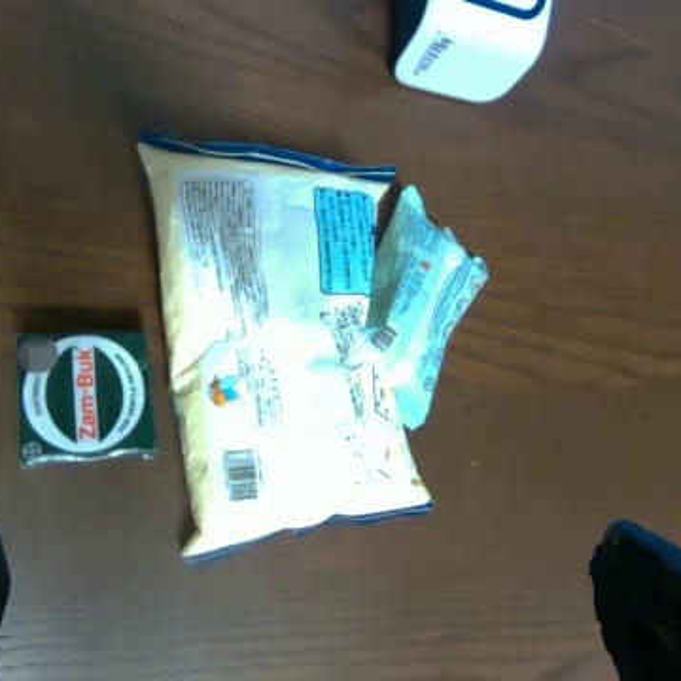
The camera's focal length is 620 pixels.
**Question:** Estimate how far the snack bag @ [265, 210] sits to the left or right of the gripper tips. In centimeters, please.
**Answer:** 1.4 left

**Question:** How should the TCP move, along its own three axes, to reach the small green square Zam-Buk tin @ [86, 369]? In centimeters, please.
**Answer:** 10.0 left, 6.9 down and 18.7 forward

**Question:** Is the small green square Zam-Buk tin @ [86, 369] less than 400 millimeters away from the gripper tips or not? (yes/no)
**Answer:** Yes.

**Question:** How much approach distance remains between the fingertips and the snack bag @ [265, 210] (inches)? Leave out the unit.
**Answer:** 8.8

